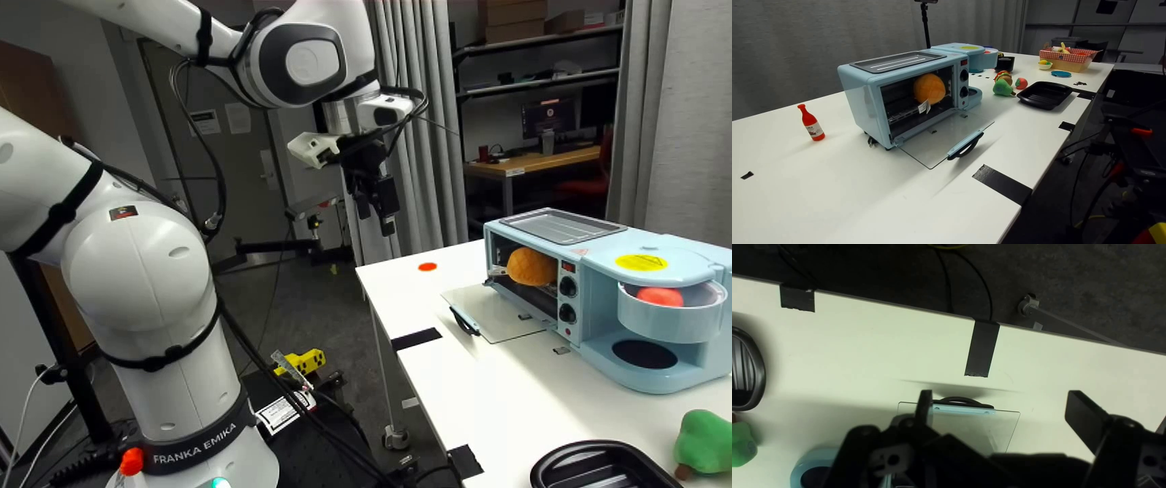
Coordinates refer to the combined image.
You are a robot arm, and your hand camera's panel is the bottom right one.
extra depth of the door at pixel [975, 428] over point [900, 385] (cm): 7.7
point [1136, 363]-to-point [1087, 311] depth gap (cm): 69.4
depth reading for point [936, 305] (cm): 114.3
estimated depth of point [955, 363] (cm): 48.9
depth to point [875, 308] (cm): 42.4
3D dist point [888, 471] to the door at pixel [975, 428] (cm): 47.4
